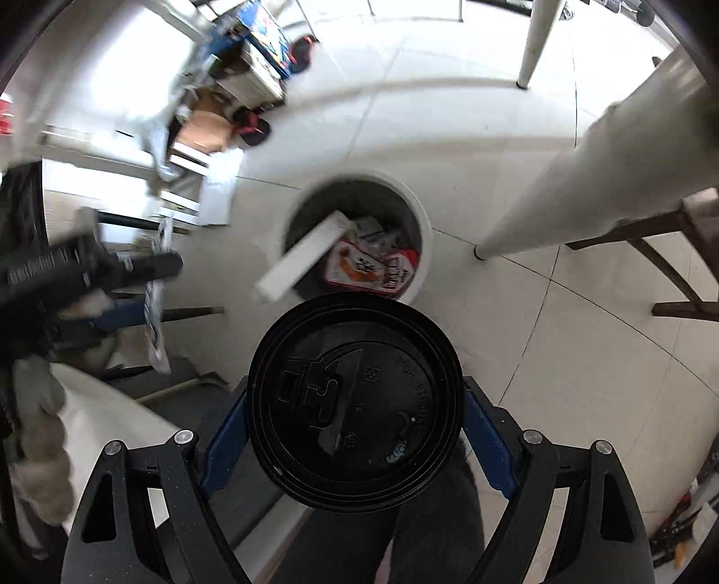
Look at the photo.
Checking: how far is point (427, 401) from the black lid at pixel (355, 404)? Reply in plain English.
=> It's about 2.7 cm.
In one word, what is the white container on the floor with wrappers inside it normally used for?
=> Waste
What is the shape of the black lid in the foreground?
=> Round, like a disc
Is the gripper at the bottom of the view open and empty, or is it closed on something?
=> Closed on an object
